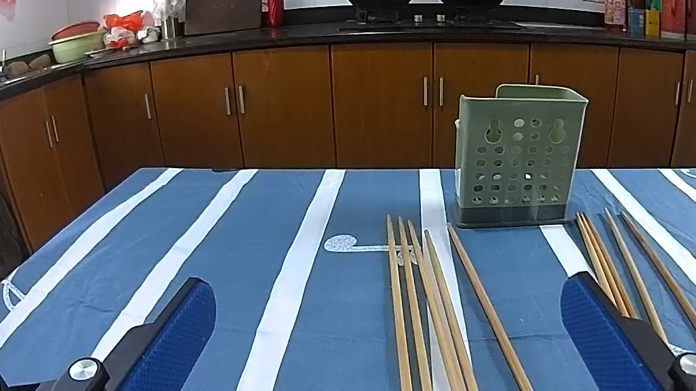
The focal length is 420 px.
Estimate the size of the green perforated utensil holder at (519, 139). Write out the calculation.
Real size ≈ 15.4 cm
Opposite edges: (518, 224), (523, 84)
Size in pixels = sqrt((523 - 518)^2 + (224 - 84)^2) = 140 px
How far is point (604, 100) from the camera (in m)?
1.560
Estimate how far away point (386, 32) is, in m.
1.461
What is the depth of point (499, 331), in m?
0.281
